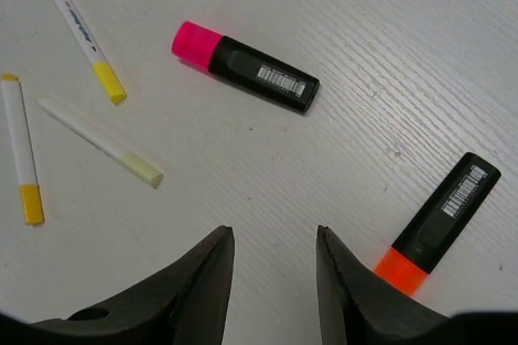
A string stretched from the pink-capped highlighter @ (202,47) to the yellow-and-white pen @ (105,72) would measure eighty-six millimetres.
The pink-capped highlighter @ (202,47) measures twenty-seven millimetres across.
